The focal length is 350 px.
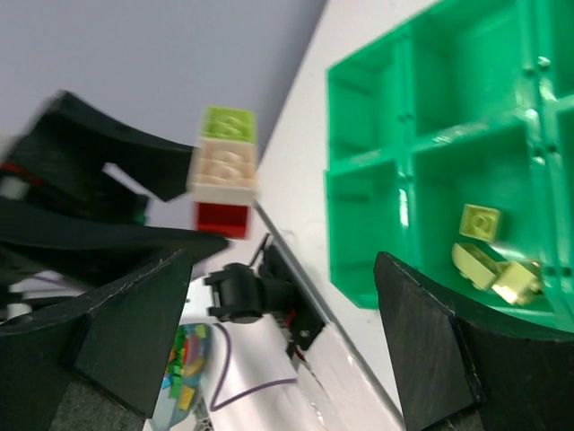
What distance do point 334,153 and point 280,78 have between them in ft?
1.073

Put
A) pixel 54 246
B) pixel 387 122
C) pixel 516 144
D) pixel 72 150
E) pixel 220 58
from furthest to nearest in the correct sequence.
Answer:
pixel 220 58 > pixel 387 122 > pixel 516 144 > pixel 72 150 > pixel 54 246

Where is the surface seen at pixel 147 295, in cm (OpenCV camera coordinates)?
(-4.5, 2.5, 10.6)

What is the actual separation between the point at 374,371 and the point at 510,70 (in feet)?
1.287

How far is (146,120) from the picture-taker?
636 mm

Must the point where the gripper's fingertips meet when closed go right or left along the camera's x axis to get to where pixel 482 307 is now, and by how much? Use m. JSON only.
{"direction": "right", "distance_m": 0.052}

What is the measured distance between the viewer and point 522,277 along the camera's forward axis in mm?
286

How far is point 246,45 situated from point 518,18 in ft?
1.534

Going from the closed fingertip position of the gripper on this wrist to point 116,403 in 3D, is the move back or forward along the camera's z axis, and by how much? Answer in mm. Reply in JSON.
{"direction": "back", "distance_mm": 61}

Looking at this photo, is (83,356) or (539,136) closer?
(83,356)

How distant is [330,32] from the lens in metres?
0.593

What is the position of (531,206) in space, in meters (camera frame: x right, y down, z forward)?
(0.224, -0.006, 0.329)

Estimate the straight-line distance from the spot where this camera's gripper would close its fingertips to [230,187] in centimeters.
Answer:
4.4

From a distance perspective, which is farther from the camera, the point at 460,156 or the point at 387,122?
the point at 387,122

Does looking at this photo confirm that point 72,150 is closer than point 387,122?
Yes

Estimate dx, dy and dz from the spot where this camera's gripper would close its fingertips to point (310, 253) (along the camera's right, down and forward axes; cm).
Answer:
(3.4, 4.9, 44.8)

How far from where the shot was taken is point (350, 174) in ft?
1.417

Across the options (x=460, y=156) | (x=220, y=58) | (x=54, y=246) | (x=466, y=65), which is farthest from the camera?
(x=220, y=58)

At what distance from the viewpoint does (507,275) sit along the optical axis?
295 millimetres

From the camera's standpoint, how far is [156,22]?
0.551m

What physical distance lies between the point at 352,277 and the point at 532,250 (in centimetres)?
19.9

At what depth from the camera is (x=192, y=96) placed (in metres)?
0.646

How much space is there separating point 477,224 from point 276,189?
41.3 centimetres

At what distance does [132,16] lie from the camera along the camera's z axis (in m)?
0.533

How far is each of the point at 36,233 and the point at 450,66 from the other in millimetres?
426

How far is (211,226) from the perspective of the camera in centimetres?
19.7

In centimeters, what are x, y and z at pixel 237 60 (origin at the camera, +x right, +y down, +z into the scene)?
(-10.5, -28.1, 64.4)
